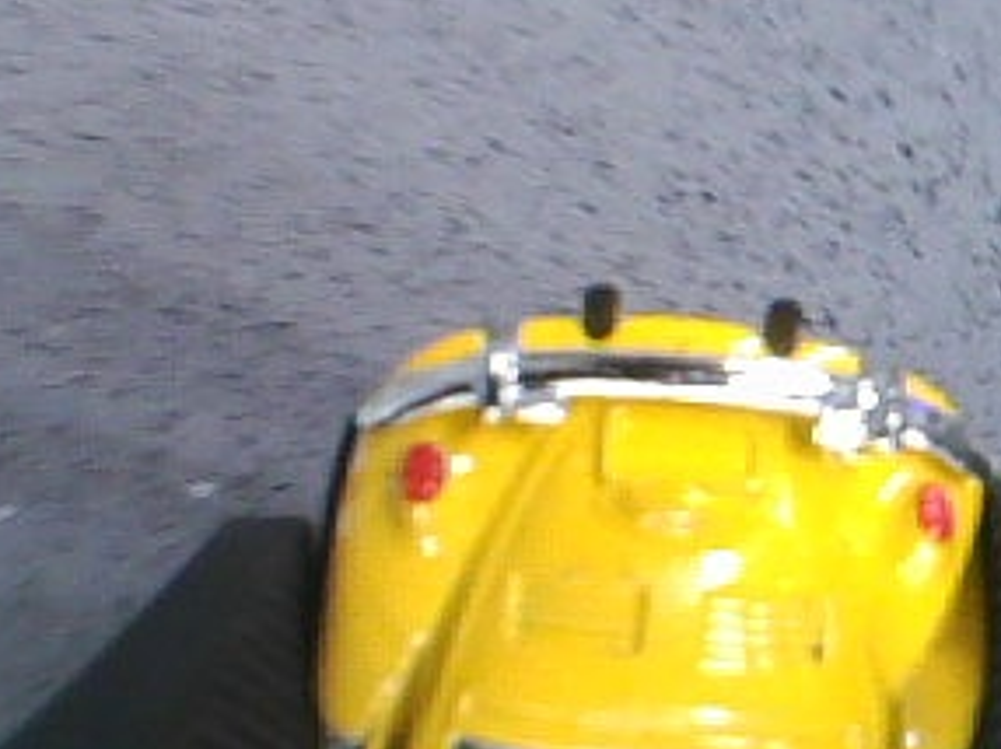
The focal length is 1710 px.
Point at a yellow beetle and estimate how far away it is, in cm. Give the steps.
Position in the image: (656, 642)
Opposite edges: (316, 687), (981, 687)
Span in pixels = 981 - 316 = 665 px
True span ≈ 4.3 cm
Distance = focal length · true span / span in pixels = 1710 · 4.3 / 665 = 11.1 cm
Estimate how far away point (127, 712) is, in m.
0.087
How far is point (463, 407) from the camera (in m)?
0.107
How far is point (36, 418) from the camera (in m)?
0.346
